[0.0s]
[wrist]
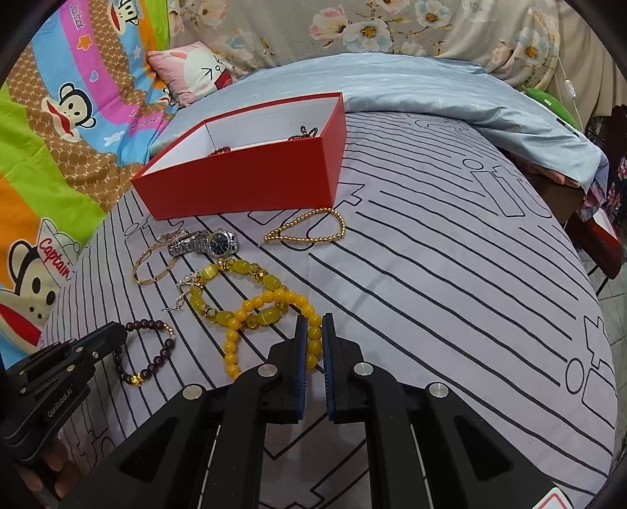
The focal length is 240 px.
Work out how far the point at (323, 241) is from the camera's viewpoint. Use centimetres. Looks like 18.1 cm.
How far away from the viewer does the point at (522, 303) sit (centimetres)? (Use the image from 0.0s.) Looks like 11.8 cm.
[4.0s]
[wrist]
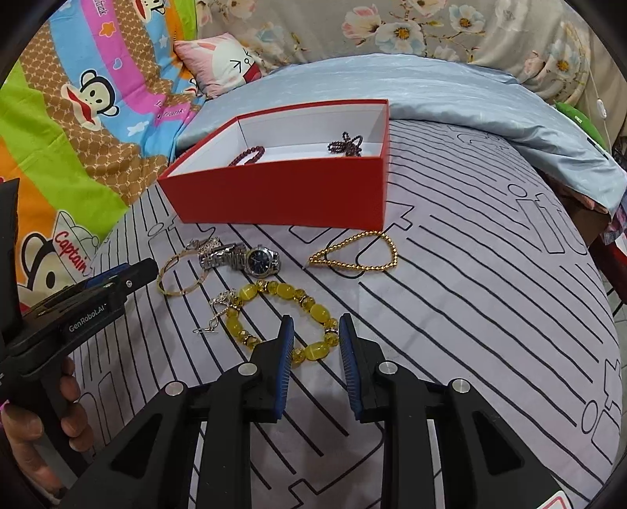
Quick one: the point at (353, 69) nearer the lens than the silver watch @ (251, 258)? No
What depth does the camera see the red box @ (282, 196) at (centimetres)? Its depth is about 18.7 cm.
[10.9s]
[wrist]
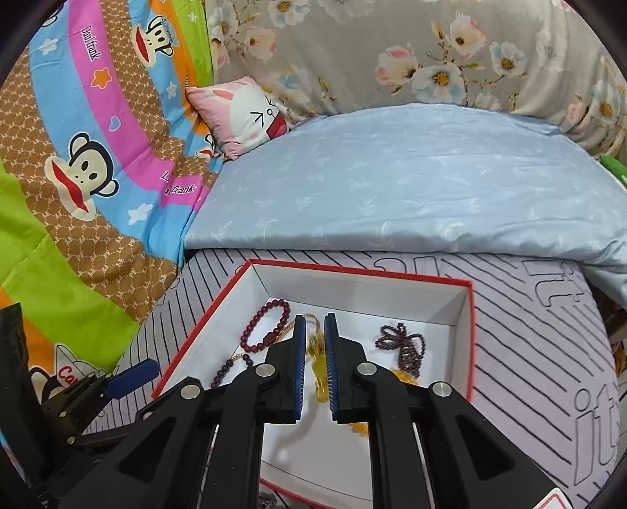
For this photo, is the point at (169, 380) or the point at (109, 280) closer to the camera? Should be the point at (169, 380).
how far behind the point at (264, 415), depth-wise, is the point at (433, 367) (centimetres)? I'd say 12.2 cm.
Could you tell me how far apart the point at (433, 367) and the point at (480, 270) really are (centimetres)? approx 13.9 cm
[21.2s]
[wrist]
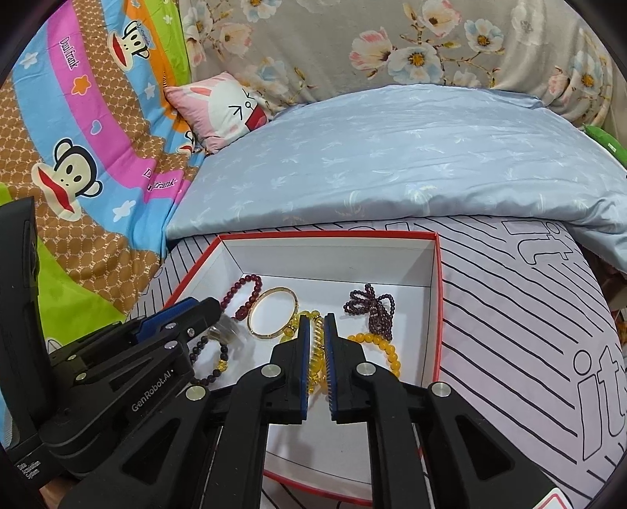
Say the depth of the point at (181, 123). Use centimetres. The depth is 69.0 cm.
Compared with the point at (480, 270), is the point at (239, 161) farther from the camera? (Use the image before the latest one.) Yes
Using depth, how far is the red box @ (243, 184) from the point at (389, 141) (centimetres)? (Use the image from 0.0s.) Best guess: 19.6 cm.
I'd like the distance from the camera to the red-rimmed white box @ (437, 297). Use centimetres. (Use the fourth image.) Looks like 14.1 cm.
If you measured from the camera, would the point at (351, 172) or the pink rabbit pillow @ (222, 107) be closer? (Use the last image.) Pretty sure it's the point at (351, 172).
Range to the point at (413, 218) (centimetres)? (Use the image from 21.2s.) It's about 28.2 cm away.
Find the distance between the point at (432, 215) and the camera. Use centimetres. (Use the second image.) I'd estimate 19.3 cm.
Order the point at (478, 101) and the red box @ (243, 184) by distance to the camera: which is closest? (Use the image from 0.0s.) The red box @ (243, 184).
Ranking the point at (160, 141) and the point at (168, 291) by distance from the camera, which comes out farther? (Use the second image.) The point at (160, 141) sits farther back.
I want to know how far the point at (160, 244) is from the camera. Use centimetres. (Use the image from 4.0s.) Somewhere near 24.3 cm.
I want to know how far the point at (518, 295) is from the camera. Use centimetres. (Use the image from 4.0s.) The camera is 12.9 cm from the point at (518, 295).
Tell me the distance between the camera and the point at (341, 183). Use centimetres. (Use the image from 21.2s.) Estimated at 32.7 cm.
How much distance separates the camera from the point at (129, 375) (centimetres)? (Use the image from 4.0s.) Depth: 14.5 cm.
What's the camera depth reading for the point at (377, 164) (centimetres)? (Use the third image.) Estimated at 45.1 cm.
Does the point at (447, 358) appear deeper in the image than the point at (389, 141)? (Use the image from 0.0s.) No
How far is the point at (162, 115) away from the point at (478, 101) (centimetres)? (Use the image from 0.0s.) Around 82.3 cm, point to point.
